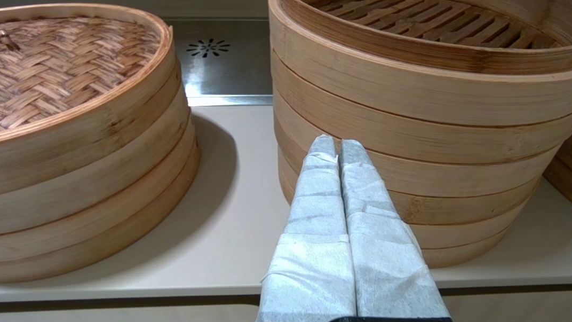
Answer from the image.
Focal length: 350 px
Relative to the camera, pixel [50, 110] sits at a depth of 257 millimeters.
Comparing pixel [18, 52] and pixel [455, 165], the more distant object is pixel [18, 52].
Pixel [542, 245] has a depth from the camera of 321 millimeters.
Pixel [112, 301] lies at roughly 305 millimeters from the camera.
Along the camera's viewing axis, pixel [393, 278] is 74 millimeters out.
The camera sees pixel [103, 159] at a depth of 272 millimeters.
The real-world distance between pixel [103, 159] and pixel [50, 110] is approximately 48 millimeters.
